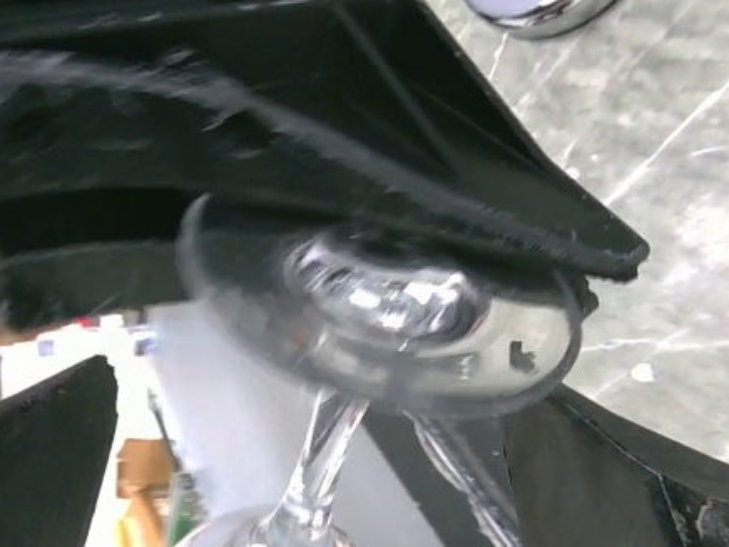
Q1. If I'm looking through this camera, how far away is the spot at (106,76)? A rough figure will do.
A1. Estimated at 9 cm.

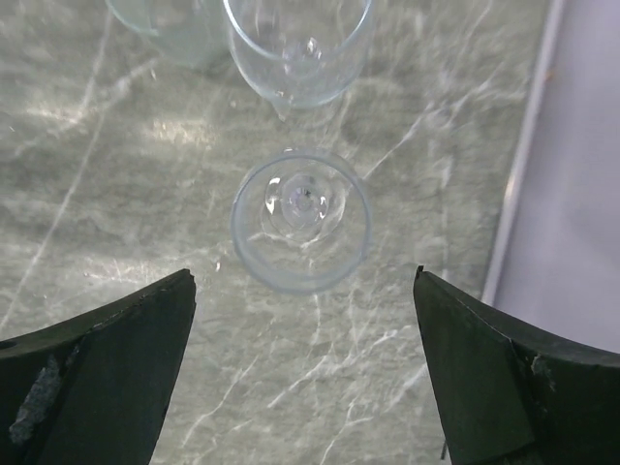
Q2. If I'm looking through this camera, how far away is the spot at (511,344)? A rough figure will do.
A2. Estimated at 8 cm.

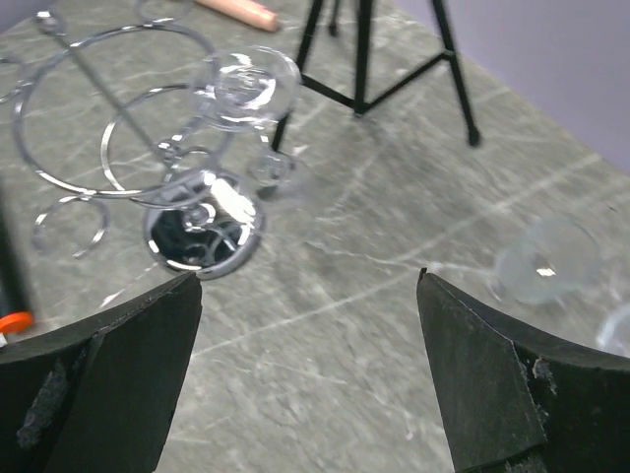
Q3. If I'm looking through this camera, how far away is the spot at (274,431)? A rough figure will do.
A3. Estimated at 41 cm.

